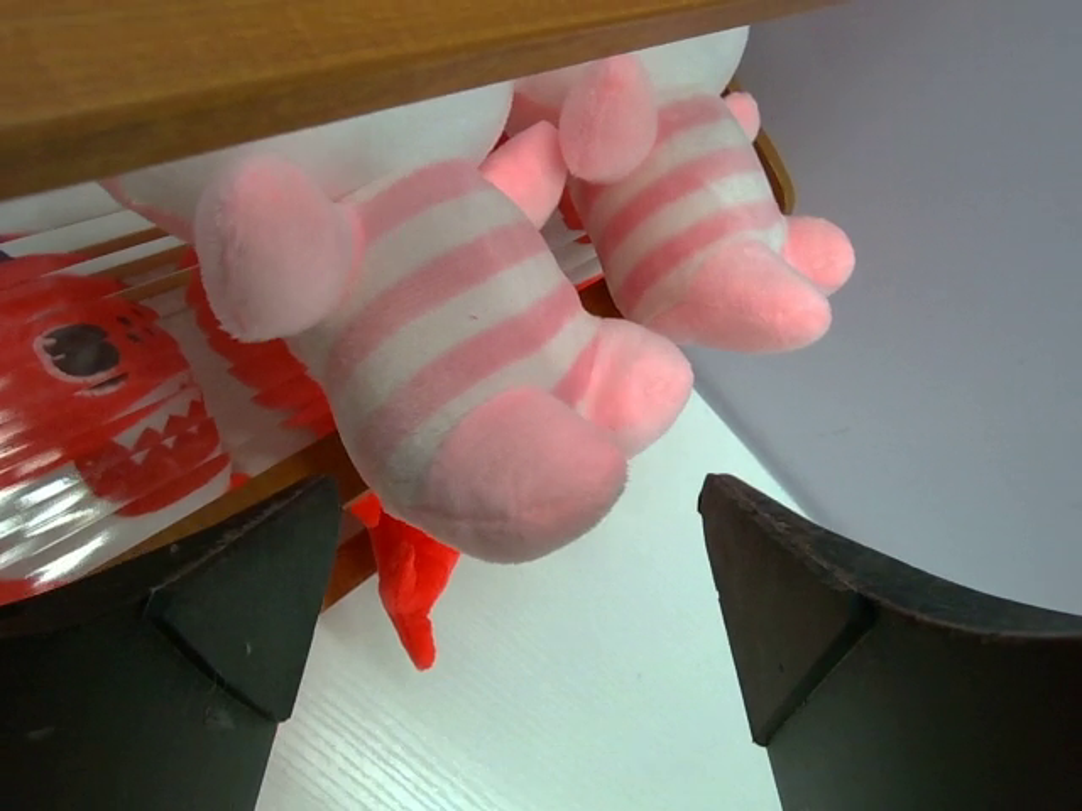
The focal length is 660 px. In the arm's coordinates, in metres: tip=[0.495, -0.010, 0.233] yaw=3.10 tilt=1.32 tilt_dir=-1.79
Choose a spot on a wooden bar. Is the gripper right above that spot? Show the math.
Wooden bar: pixel (254, 68)
Where the gripper would land: (519, 487)
Offset right in the image ≈ -0.073 m
Offset up in the image ≈ 0.009 m
Image right, in the arm's axes = (cos(yaw), sin(yaw)) = (cos(3.10), sin(3.10)) = (-0.999, 0.042)
Image up, in the arm's axes = (-sin(yaw), cos(yaw)) = (-0.042, -0.999)
Move = offset right × image right + offset up × image up = -0.073 × (-0.999, 0.042) + 0.009 × (-0.042, -0.999) = (0.073, -0.012) m
New position = tip + move = (0.495, -0.010) + (0.073, -0.012) = (0.568, -0.022) m
Distance to move = √(0.073² + (-0.012)²) = 0.074 m
Lined up (within 0.02 m)? 0.074 ≥ 0.02, so no
